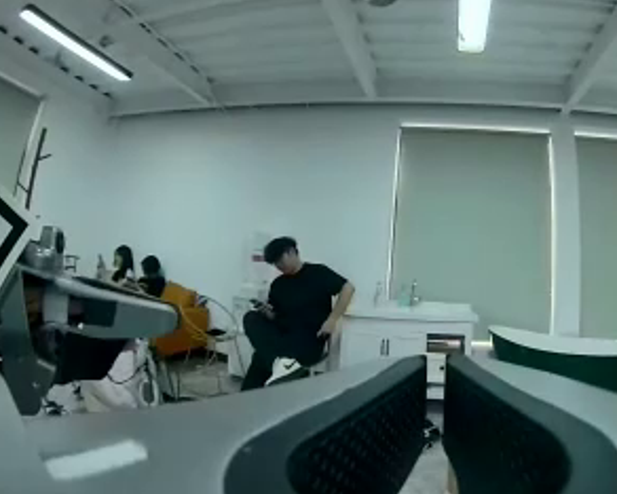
<question>How far from the camera would you say pixel (279,96) is?</question>
<answer>10.2 ft</answer>
<question>Assess if pixel (480,332) is at a larger distance from the camera than pixel (212,345).</question>
<answer>nope</answer>
<question>Along the viewing direction, how far away is pixel (442,136)?</question>
<answer>8.9 ft</answer>
